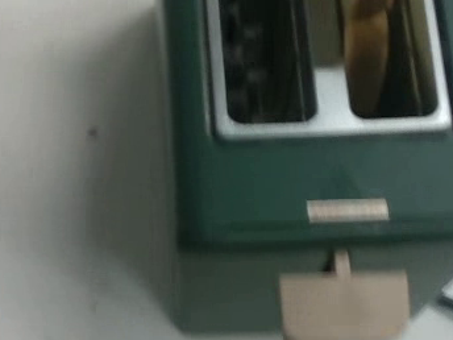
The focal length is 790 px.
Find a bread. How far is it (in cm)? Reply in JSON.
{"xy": [373, 33], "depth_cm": 30.7}
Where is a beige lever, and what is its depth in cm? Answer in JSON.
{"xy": [343, 310], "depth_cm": 29.5}
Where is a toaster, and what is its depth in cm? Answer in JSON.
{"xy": [335, 193], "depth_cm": 29.8}
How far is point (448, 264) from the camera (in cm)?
33.2
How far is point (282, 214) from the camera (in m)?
0.294
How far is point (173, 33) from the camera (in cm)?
30.9
